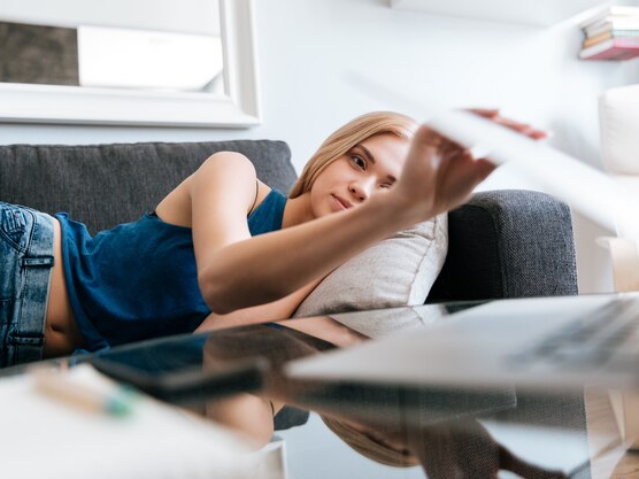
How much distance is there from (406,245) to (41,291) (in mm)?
662

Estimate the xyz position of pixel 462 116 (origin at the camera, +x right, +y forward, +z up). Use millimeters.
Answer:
(111, 481, 96)

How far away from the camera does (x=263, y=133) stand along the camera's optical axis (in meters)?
2.00

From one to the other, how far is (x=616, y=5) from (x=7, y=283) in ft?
8.72

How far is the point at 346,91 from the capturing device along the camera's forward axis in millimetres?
2126

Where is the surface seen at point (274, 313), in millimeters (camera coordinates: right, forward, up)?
(-79, 1066, -127)

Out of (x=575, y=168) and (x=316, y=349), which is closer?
(x=575, y=168)

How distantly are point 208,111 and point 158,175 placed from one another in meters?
0.41

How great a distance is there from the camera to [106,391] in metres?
0.31

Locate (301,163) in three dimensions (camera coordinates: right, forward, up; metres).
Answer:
(-0.06, 2.06, 0.25)

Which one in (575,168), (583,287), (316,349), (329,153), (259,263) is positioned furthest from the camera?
(583,287)

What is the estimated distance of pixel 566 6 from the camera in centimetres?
230

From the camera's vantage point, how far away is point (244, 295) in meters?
0.71

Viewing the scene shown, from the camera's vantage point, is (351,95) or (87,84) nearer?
(87,84)

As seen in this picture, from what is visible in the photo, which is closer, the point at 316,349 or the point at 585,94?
the point at 316,349

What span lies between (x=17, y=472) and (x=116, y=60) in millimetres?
1735

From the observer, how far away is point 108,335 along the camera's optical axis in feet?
3.63

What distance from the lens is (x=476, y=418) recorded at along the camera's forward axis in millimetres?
546

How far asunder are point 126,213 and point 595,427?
1184 millimetres

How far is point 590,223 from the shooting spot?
247 centimetres

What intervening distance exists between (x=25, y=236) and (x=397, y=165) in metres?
0.68

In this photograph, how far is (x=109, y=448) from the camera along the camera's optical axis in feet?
0.79

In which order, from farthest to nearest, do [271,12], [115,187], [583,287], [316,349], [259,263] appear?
[583,287] → [271,12] → [115,187] → [259,263] → [316,349]
